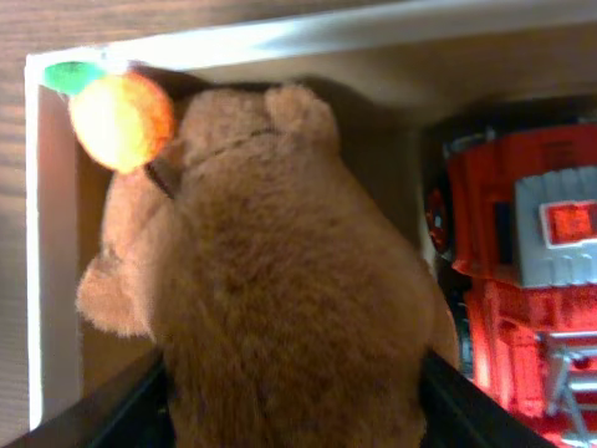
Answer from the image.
Can the camera see the brown plush bear right now? Reply YES or NO. YES
Where in the image can you see a red toy fire engine? (567, 288)
